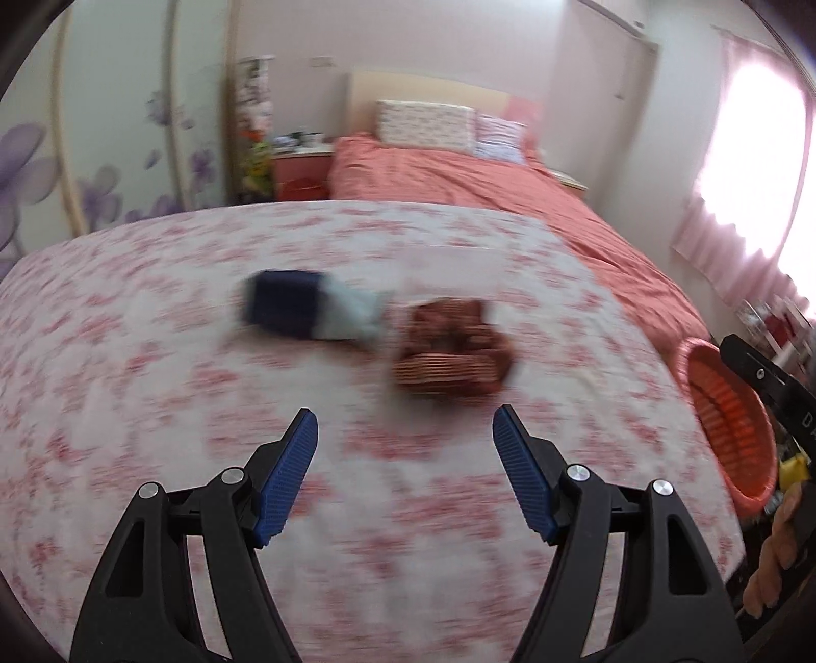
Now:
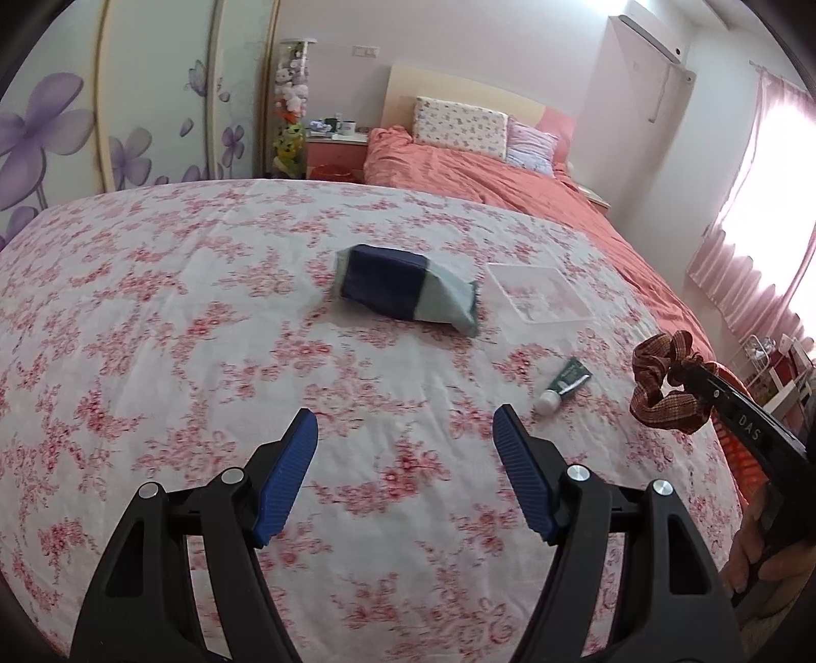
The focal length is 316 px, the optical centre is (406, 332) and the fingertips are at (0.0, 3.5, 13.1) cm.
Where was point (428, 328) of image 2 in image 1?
[328, 346]
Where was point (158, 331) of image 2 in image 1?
[105, 371]
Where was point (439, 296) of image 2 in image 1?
[335, 313]
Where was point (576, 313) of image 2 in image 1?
[514, 307]
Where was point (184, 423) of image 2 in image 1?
[122, 450]
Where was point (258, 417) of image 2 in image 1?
[175, 444]
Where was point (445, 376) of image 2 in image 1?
[342, 394]
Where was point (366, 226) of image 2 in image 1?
[291, 245]
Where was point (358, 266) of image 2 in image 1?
[264, 293]
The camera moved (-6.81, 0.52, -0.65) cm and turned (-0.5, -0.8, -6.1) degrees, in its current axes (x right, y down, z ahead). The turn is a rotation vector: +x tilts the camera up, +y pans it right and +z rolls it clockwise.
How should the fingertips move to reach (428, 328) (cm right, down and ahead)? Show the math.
Match in image 1: (328, 346)
Lens distortion: small
Without the rotation = (328, 346) rotated by (0.5, 0.8, 6.1) degrees = (332, 335)
Parallax in x = 332 - 428 = -96 px
Pixels from centre = 332 - 406 = -74 px
Depth = (focal length * move right - pixels from centre * move ahead) / parallax = (316 * (-6.81) - (-74) * (-0.65)) / (-96) = (-2151.96 - 48.1) / (-96) = -2200.06 / (-96) = 22.9 cm
Right of the camera = (x - centre x) * depth / focal length = (428 - 406) * 22.9 / 316 = 1.6 cm
Down from the camera = (y - centre y) * depth / focal length = (328 - 332) * 22.9 / 316 = -0.3 cm
From the fingertips = (right, down, depth) - fingertips = (1.6, -0.3, 22.9) - (0.0, 3.5, 13.1) = (1.6, -3.8, 9.8) cm
If I closed now, would that point be between the fingertips? no
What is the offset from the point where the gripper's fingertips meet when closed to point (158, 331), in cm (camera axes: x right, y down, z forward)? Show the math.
Match in image 1: (105, 371)
Lens distortion: too large to triangulate
Depth: about 18.0 cm
Right of the camera: about -18.4 cm
Down from the camera: about 0.0 cm
From the fingertips = (right, down, depth) - fingertips = (-18.4, 0.0, 18.0) - (0.0, 3.5, 13.1) = (-18.4, -3.5, 4.9) cm
If I closed now, would that point be between the fingertips? no
